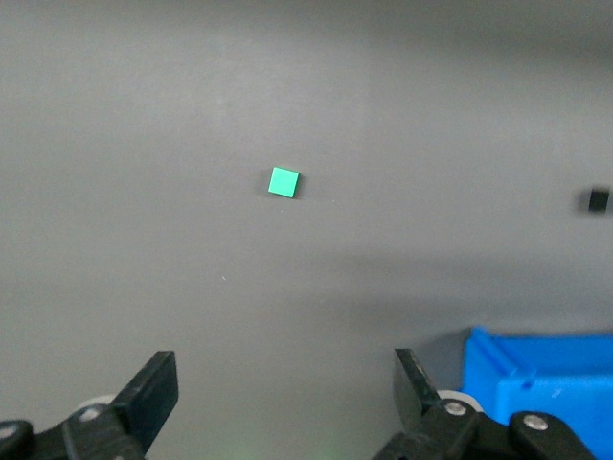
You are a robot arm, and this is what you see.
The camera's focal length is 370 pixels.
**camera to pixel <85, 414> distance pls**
Pixel <85, 414> sits about 10.4 centimeters away.

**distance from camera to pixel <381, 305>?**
The camera is 58.9 centimeters from pixel <381, 305>.

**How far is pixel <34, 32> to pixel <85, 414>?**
Estimated: 62.0 centimeters.

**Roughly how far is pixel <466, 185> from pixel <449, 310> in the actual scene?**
~19.7 centimeters

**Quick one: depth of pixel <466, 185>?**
Around 54.8 centimeters.

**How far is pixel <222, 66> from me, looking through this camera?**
Around 52.1 centimeters.

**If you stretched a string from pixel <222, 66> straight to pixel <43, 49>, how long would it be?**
It's about 25.4 centimeters.

